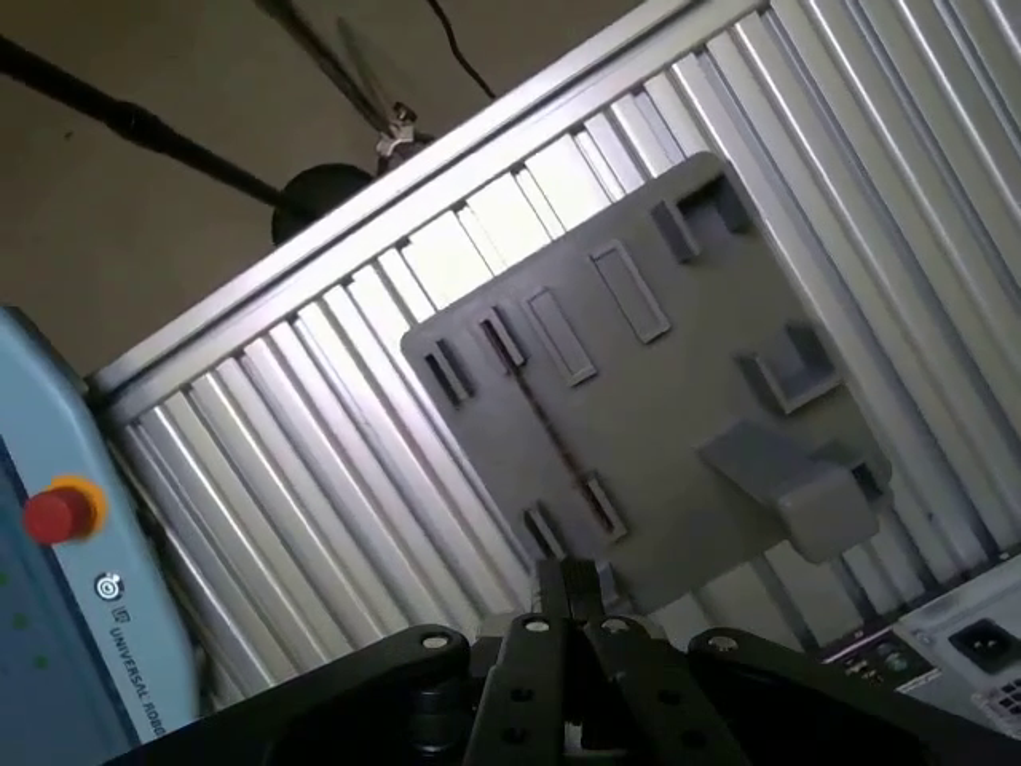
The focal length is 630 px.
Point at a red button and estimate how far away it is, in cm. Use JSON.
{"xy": [58, 514], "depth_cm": 32.7}
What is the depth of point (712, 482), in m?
0.363
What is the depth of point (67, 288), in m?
1.192
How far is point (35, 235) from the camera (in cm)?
118.7
